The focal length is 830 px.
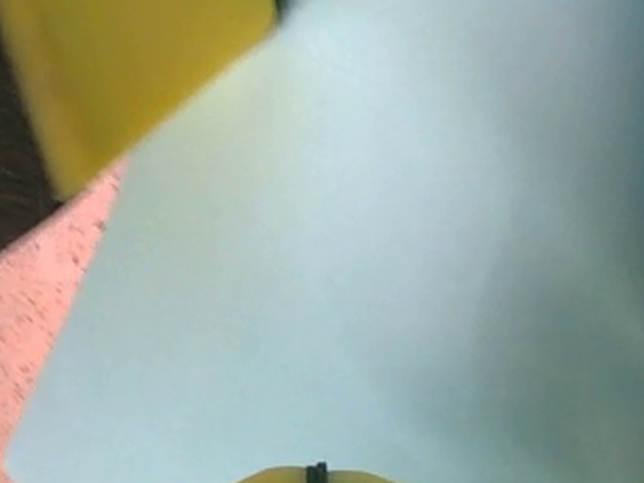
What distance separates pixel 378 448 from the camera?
12.9cm

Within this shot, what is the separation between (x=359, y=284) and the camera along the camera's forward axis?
0.393 feet

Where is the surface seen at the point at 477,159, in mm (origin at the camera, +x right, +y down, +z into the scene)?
(18, -9, 94)

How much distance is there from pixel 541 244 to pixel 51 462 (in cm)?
23.0

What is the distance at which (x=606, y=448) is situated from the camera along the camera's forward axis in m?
0.09

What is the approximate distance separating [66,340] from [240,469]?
0.08 m

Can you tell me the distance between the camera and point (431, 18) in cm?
9.2

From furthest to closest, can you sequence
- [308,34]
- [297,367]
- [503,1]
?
[297,367] > [308,34] > [503,1]

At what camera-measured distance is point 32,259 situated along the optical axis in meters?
0.23

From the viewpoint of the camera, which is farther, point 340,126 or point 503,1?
point 340,126

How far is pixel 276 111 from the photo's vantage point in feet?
0.40

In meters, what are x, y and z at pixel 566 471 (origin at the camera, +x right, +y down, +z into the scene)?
(0.029, 0.027, 0.099)

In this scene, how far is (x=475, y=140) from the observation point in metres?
0.09

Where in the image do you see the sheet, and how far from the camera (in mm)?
(477, 134), 93 mm

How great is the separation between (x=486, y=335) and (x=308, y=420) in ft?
0.16

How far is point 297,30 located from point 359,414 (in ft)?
0.19

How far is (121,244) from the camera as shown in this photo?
7.02 inches

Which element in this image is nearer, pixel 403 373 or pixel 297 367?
pixel 403 373
